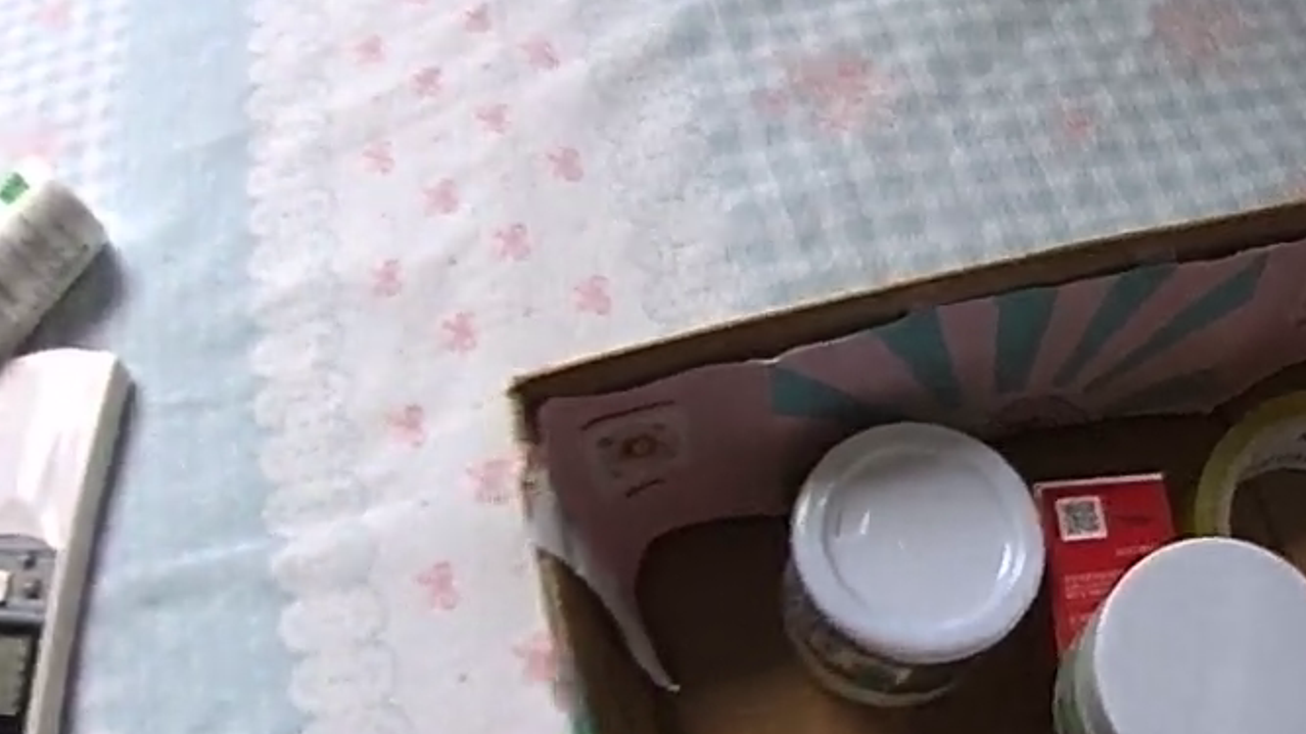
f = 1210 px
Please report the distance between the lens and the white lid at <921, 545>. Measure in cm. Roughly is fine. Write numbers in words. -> thirty-three centimetres
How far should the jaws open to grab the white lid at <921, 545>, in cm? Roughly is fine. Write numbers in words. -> seven centimetres
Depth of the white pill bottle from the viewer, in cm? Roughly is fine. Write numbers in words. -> thirty-eight centimetres
